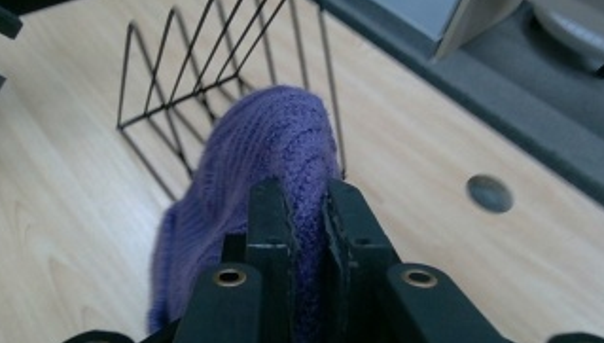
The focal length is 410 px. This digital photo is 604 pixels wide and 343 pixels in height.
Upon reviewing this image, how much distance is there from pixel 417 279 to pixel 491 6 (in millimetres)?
1769

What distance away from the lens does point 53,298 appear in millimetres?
312

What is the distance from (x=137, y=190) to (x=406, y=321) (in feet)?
1.208

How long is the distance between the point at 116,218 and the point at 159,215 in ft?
0.129

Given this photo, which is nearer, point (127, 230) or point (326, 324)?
point (326, 324)

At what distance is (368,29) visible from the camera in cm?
165.9

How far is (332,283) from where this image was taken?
0.086 metres

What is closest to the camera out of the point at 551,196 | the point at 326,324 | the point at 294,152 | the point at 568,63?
the point at 326,324

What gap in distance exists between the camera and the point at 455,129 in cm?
50.3

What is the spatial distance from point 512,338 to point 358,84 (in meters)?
0.321

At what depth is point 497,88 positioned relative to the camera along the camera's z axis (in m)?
1.514

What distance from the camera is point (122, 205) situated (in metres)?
0.373

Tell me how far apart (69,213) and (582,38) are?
5.959 feet

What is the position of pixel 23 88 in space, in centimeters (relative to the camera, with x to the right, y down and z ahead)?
(-31.7, -9.5, 44.4)

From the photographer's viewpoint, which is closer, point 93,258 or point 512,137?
point 93,258

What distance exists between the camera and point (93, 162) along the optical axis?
399mm

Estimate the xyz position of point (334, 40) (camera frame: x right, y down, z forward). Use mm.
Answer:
(42, -179, 577)

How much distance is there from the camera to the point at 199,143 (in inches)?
17.05

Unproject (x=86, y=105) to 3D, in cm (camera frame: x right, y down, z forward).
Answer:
(-24.1, -7.4, 44.2)

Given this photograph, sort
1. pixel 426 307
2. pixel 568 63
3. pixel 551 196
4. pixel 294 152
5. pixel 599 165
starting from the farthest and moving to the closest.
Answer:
pixel 568 63, pixel 599 165, pixel 551 196, pixel 294 152, pixel 426 307

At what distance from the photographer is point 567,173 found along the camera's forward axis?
1310 millimetres

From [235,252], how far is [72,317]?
0.296 meters

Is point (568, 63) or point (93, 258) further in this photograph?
point (568, 63)
